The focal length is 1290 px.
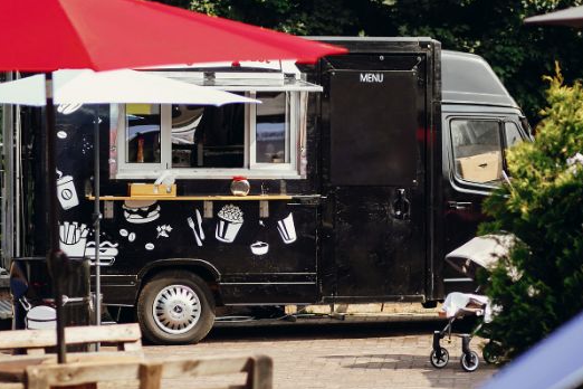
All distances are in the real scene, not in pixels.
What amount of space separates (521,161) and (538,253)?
594 mm

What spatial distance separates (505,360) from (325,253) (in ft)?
18.7

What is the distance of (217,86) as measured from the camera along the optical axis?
43.8 feet

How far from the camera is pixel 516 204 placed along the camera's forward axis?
26.5 feet

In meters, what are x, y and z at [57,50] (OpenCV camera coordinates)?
(-1.10, -0.67, 6.04)

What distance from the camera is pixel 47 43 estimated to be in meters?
6.14

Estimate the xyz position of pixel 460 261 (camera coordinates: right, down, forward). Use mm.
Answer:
(1495, 587, 11391)

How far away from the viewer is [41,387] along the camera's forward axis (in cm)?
579

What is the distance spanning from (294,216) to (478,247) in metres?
2.70

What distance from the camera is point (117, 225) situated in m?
13.5

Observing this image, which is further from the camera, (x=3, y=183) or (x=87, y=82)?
(x=3, y=183)

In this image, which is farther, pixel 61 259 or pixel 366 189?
pixel 366 189

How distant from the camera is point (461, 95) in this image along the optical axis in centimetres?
1440

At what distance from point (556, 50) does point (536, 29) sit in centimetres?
50

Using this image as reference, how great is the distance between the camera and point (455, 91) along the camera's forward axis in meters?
14.4

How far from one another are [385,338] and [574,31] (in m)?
9.43

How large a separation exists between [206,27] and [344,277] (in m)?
7.45

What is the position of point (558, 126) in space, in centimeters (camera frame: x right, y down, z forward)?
(167, -42, 806)

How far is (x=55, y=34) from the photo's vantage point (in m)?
6.20

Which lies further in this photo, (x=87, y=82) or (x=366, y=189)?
(x=366, y=189)

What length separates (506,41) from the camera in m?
21.9

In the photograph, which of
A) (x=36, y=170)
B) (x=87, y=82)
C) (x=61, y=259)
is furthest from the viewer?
(x=36, y=170)

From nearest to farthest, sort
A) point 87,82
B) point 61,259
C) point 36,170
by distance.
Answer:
point 61,259 < point 87,82 < point 36,170
